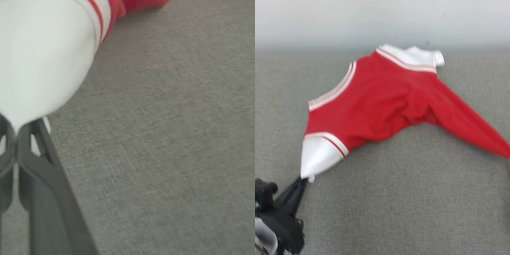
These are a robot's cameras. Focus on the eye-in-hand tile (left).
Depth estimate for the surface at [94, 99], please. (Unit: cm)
17.6
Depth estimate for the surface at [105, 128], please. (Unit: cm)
17.0
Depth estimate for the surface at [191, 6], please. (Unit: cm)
25.6
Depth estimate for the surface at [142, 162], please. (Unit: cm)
16.8
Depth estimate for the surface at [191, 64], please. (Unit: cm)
21.7
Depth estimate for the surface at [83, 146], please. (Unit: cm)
16.0
